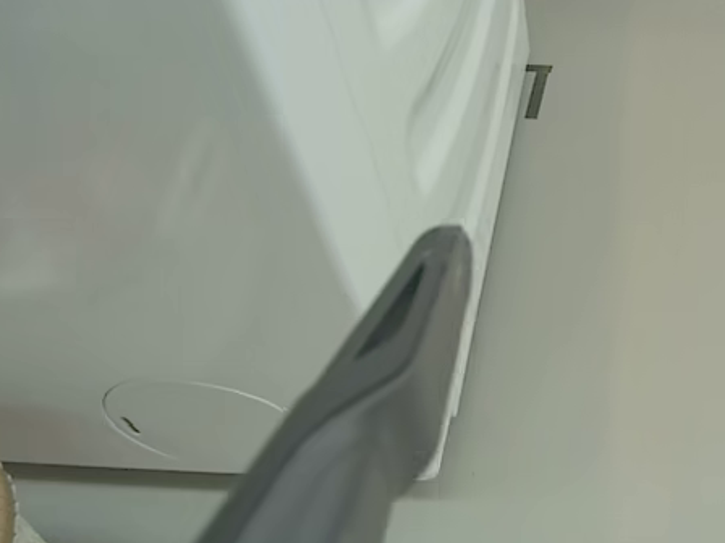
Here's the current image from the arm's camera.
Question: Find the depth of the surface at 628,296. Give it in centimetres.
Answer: 56.4 cm.

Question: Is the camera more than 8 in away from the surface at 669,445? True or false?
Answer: True.

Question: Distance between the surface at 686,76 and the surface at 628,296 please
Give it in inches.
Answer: 11.1 in.

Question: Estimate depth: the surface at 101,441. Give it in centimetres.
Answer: 49.9 cm.

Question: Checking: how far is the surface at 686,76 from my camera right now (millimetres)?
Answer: 715 mm.

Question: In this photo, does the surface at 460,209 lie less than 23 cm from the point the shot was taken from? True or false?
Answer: False.

